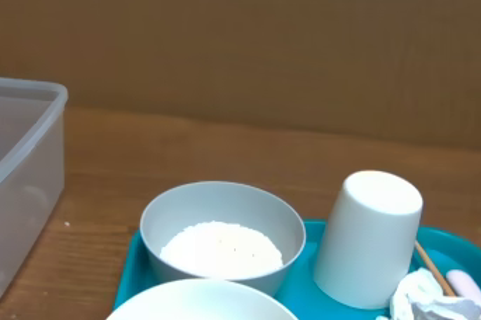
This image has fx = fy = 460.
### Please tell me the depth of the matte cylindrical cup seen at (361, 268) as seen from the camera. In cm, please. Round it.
Approx. 32 cm.

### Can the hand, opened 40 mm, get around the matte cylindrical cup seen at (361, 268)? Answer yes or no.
No.

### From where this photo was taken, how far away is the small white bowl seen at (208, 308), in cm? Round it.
Approx. 28 cm.

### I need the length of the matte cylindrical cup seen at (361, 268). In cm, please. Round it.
Approx. 10 cm.

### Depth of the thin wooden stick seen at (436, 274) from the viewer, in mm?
Approx. 350 mm.

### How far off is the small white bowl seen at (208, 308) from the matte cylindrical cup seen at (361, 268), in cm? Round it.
Approx. 12 cm.

